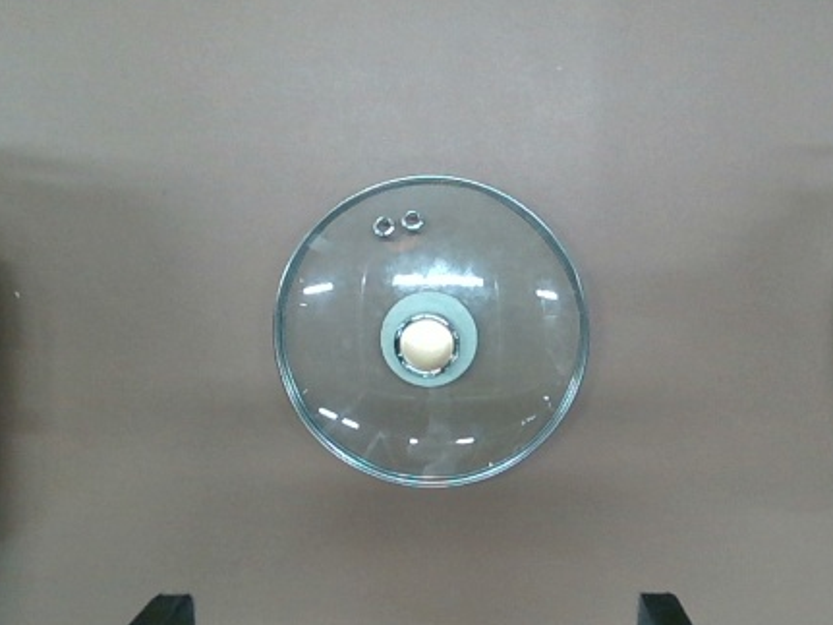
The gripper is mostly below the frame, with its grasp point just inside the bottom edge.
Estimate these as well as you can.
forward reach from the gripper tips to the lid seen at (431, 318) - 0.364 m
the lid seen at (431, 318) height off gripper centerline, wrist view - 0.037 m up
